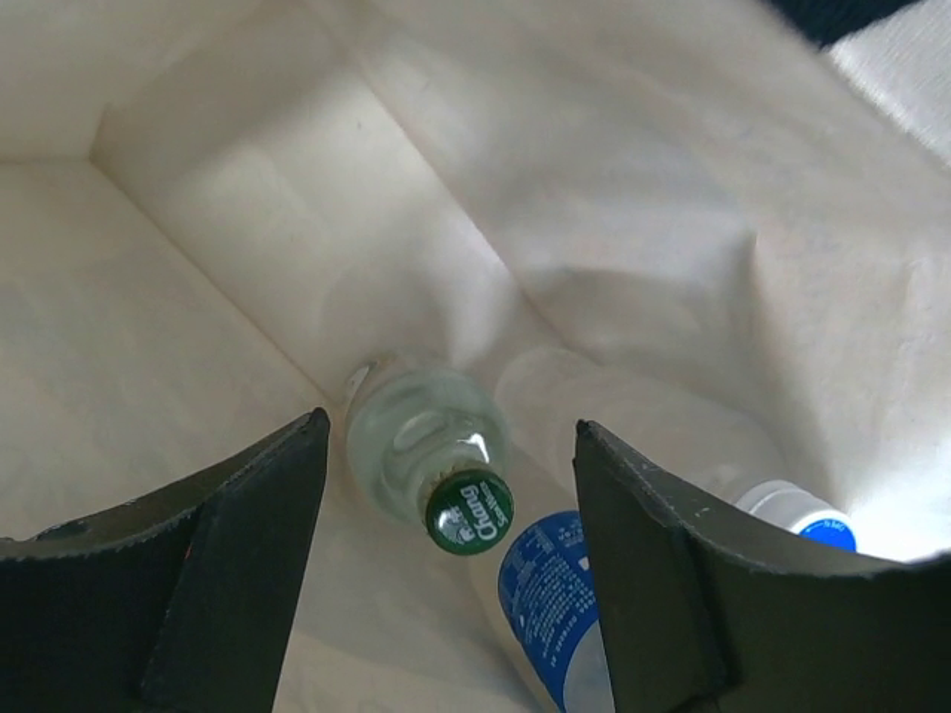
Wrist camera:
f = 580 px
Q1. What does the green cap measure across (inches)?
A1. roughly 1.0 in

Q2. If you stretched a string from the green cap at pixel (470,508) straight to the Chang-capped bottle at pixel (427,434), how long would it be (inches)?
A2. roughly 1.3 in

